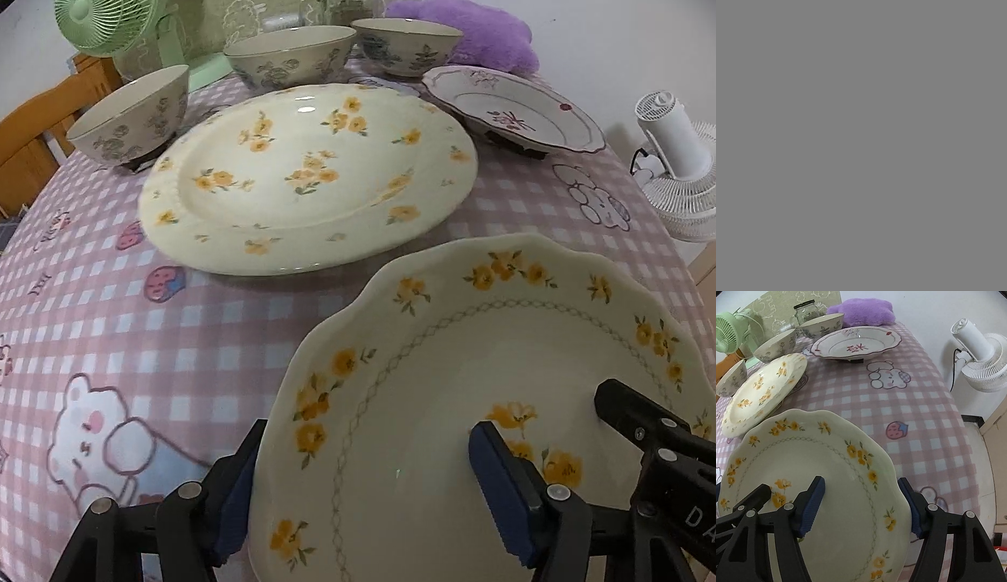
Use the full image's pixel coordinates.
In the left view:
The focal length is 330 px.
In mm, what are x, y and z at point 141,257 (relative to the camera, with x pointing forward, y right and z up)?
(182, -140, 27)

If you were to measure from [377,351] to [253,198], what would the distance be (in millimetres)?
132

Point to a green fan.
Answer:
[101, 6]

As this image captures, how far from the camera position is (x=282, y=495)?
0.080 meters

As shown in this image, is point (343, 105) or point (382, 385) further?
point (343, 105)

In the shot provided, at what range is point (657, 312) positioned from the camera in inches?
4.42

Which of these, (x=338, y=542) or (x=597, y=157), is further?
(x=597, y=157)

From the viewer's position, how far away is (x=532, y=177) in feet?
0.717

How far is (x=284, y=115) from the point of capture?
23.2 cm

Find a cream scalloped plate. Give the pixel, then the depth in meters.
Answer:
(452, 499), 0.100 meters

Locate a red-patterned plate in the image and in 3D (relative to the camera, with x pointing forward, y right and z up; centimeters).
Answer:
(516, 108), at (28.3, 16.1, 19.9)

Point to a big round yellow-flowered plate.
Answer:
[312, 176]

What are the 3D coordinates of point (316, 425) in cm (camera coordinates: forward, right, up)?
(9.8, -1.3, -4.2)

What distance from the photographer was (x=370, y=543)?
88 mm

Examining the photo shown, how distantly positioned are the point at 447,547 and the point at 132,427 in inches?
5.85

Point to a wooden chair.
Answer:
(14, 149)

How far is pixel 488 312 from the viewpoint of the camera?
0.134m

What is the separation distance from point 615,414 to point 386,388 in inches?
3.92

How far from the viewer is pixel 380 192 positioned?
0.184m

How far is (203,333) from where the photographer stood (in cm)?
14.9

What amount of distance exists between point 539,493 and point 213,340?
0.476 feet

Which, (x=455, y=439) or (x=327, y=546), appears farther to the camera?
(x=455, y=439)

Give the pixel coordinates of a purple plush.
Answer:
(479, 31)
